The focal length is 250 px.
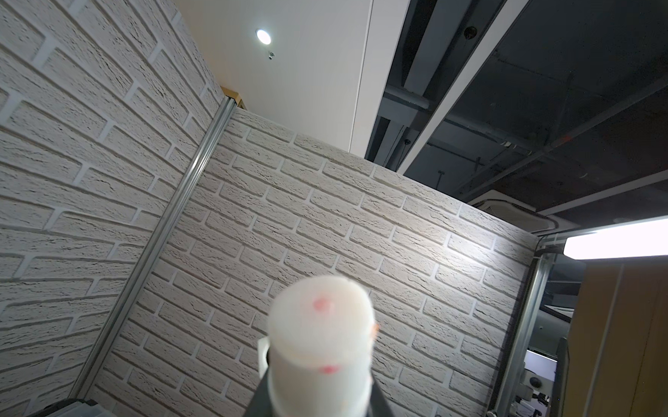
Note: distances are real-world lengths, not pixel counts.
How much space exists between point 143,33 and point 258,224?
0.456m

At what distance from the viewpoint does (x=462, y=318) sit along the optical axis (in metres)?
0.678

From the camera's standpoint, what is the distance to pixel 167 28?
526 millimetres

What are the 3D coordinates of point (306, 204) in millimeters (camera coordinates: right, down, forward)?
(-81, -7, 735)

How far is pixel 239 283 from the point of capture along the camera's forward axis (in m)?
0.686

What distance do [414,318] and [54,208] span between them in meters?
0.815

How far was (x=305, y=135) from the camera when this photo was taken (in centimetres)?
78.6

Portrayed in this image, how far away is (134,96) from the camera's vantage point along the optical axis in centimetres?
51.3

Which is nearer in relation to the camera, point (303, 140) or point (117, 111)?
point (117, 111)

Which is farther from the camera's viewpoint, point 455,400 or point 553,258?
point 553,258

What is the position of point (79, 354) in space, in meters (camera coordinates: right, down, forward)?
(-0.654, 0.350, 0.593)

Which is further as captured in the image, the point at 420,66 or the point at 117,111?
the point at 420,66

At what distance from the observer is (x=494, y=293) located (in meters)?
0.695

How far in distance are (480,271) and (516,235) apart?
0.472 ft

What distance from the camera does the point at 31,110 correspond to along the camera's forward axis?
371mm

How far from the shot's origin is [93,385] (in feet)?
2.045

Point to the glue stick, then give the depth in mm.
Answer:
[321,342], 57 mm

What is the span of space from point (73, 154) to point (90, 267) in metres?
0.261
